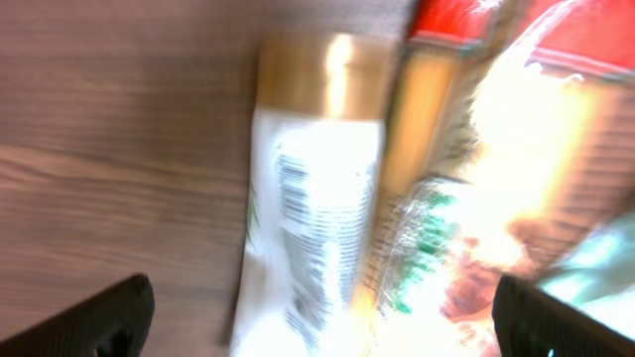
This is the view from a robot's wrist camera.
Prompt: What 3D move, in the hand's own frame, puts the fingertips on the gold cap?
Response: right: 0.3 centimeters, up: 5.8 centimeters, forward: 3.5 centimeters

